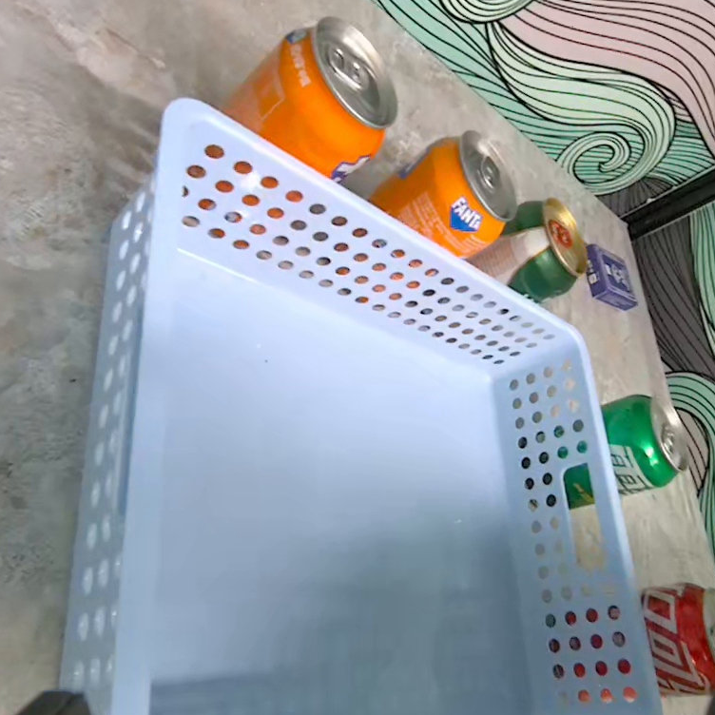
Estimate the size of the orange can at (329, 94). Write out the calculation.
Physical size ≈ 6.7 cm
Edge pixels: (282, 148), (372, 46)
Size in pixels = √((372 − 282)² + (148 − 46)²) = 136 px
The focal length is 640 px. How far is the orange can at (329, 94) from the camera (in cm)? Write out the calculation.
Depth = focal length × physical size ÷ size in pixels = 640 × 6.7 ÷ 136 = 31.5 cm
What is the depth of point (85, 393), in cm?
27.4
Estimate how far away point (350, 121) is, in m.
0.29
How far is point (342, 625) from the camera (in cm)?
33.1
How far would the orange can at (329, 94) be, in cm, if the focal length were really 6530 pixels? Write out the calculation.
Depth = focal length × physical size ÷ size in pixels = 6530 × 6.7 ÷ 136 = 321.7 cm
